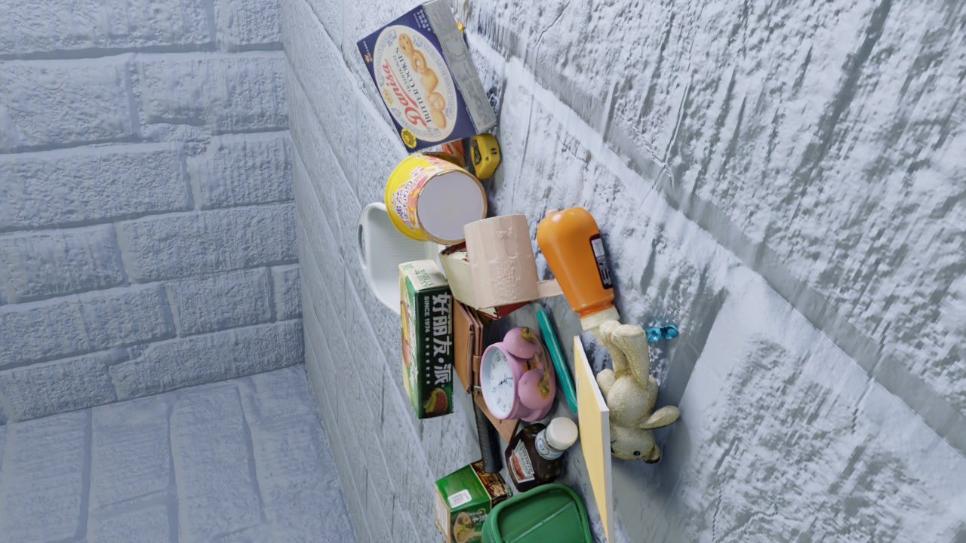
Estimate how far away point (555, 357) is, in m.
0.87
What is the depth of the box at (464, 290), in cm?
96.6
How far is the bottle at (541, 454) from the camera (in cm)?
92.4
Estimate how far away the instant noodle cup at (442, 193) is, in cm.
101.2
